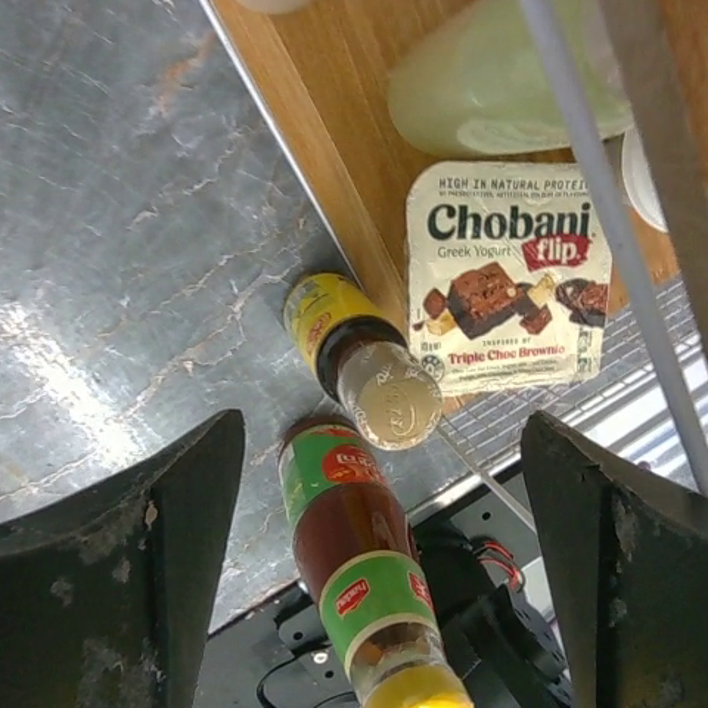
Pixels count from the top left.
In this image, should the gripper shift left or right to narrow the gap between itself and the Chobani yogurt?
right

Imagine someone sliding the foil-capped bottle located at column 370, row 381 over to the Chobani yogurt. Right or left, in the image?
right

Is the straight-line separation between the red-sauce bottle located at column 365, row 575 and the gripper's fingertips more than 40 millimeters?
Yes

